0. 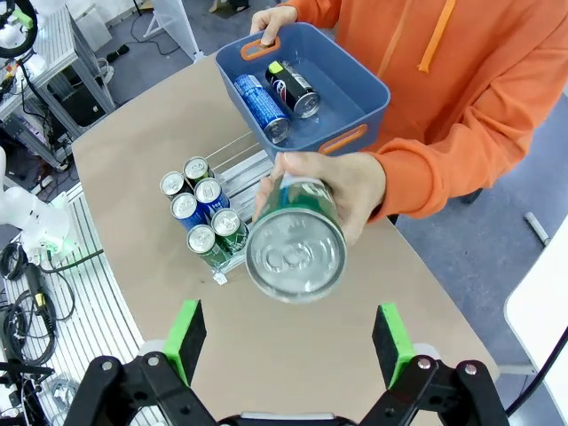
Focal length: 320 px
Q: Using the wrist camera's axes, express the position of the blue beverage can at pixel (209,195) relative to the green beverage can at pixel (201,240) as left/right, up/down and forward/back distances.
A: right 7mm, then up 80mm, then forward 30mm
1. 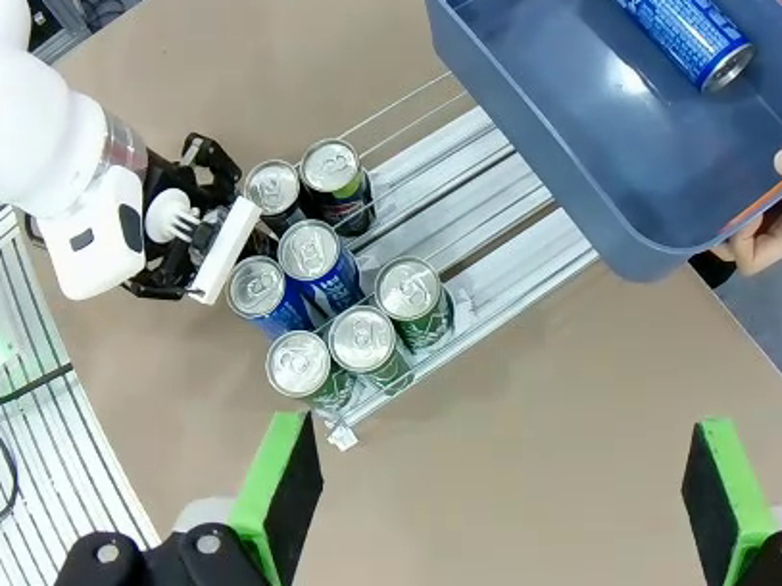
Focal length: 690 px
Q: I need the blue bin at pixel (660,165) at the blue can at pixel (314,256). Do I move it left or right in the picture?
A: left
